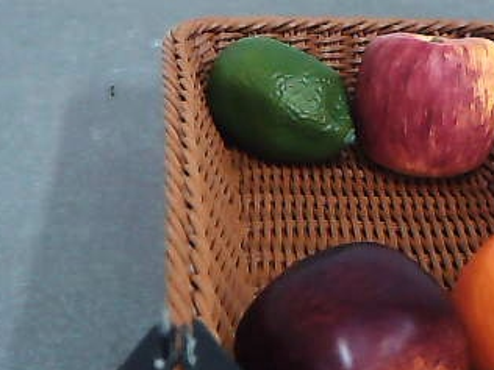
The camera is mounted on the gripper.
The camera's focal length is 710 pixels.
1. How broad is the green fruit?
57 mm
2. How much does the green fruit measure along its longest side?
81 mm
